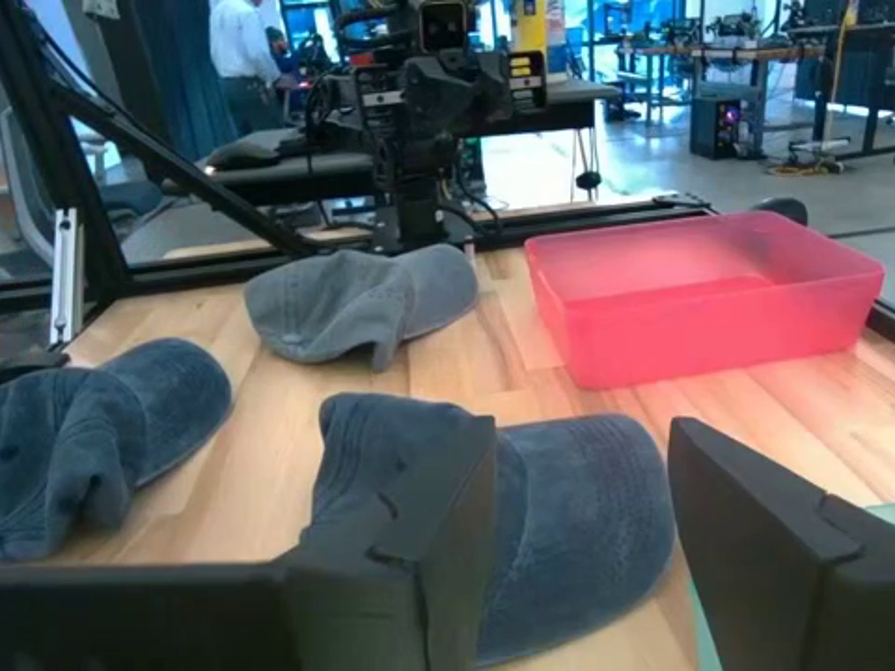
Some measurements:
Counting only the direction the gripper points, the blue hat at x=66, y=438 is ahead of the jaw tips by 19 cm.
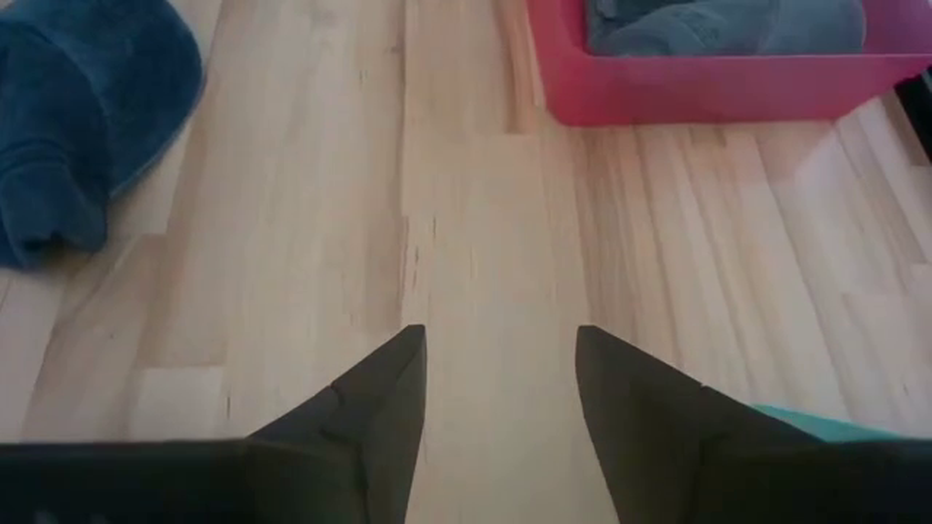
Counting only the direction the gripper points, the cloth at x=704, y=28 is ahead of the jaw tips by 20 cm.
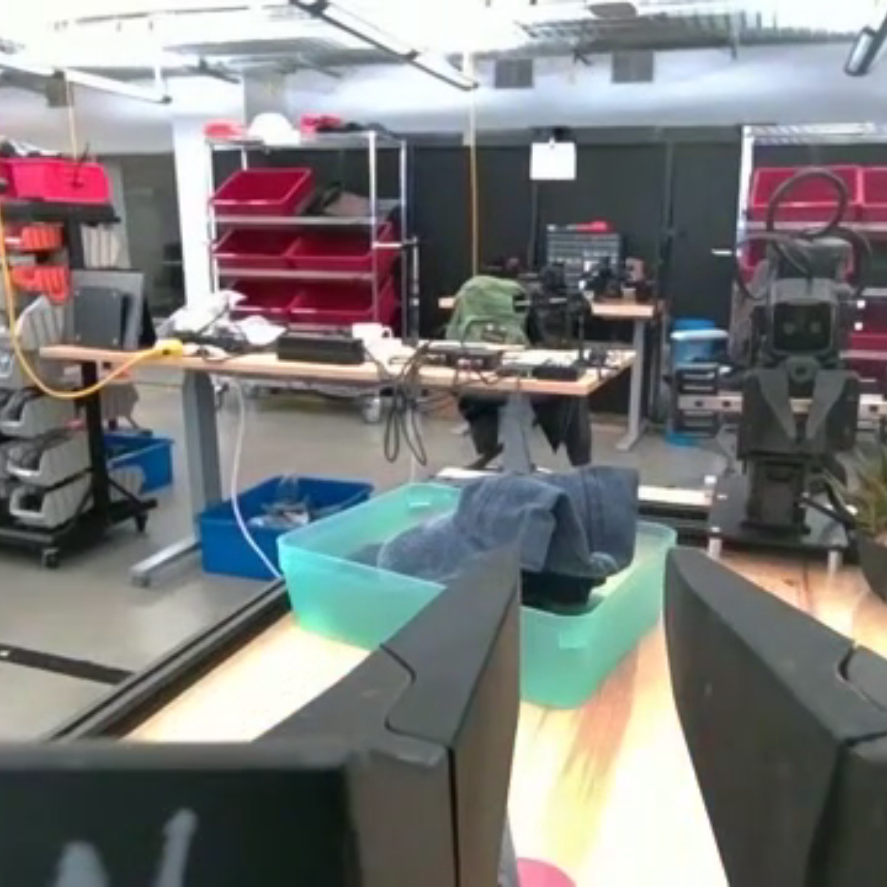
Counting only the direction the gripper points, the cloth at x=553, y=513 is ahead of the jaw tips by 39 cm.
